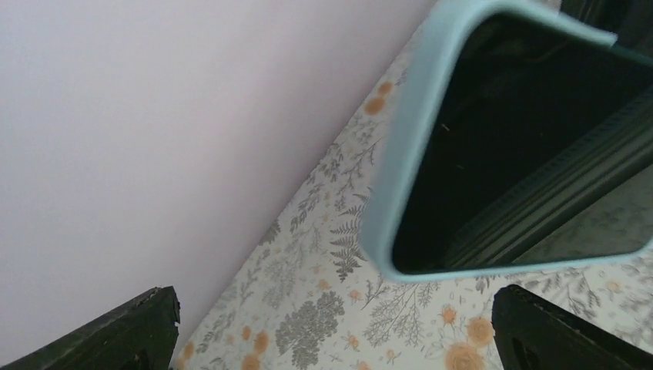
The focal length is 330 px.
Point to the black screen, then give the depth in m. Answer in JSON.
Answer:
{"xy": [524, 146], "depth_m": 0.088}

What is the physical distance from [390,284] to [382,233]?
0.403 meters

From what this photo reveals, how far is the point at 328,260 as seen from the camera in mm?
533

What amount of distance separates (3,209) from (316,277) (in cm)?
40.2

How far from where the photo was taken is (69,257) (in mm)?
441

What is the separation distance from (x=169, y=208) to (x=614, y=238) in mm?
513

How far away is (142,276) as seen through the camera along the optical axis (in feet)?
1.711

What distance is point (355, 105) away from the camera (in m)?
0.654

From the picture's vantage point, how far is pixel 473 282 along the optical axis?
0.407 metres

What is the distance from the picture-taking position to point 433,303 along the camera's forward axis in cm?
42.1

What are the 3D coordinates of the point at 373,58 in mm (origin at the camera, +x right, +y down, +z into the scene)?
(86, -238, 629)

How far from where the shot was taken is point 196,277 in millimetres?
590

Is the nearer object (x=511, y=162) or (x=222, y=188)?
(x=511, y=162)

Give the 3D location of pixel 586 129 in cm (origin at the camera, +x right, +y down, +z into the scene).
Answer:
(7.3, -1.6, 9.4)

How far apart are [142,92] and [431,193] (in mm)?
433

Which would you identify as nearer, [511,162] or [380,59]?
[511,162]

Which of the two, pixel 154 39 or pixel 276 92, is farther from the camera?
pixel 276 92

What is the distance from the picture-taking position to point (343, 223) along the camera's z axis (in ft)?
1.805
